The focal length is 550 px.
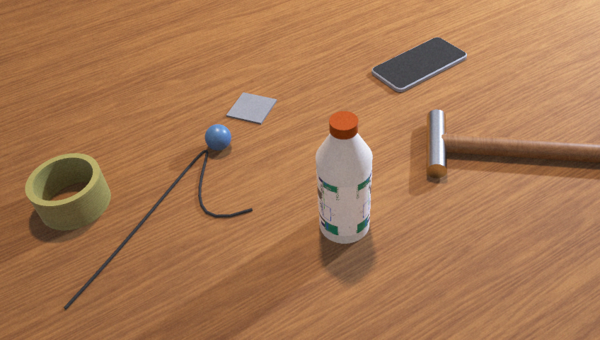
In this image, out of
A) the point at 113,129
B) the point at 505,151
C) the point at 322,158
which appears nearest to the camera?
the point at 322,158

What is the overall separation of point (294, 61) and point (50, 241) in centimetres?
47.6

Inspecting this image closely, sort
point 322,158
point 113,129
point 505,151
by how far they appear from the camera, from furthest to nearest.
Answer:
point 113,129 → point 505,151 → point 322,158

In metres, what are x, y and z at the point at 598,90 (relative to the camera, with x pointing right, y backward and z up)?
(0.451, -0.834, 0.120)

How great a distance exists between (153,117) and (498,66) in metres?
0.556

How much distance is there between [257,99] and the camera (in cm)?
86.4

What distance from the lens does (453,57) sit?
90.1cm

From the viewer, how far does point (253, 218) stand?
700mm

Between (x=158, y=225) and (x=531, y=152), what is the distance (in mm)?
496

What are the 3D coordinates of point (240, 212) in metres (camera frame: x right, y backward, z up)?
(-0.076, -0.704, -0.055)

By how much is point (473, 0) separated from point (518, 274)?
24.03 inches

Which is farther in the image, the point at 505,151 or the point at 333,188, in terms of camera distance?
the point at 505,151

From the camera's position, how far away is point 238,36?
1.001 metres

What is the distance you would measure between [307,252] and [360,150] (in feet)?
0.502

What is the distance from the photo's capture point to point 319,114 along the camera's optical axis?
83.5cm

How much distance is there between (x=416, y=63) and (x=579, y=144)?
28.5 cm

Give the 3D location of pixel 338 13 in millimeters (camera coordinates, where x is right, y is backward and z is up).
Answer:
(72, -1035, 293)

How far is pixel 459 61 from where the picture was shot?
0.900m

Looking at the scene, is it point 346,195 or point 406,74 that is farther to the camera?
point 406,74

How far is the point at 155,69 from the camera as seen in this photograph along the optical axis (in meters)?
0.945

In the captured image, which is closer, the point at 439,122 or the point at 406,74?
the point at 439,122

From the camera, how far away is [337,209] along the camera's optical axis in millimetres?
621

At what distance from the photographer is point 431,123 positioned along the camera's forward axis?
30.28 inches
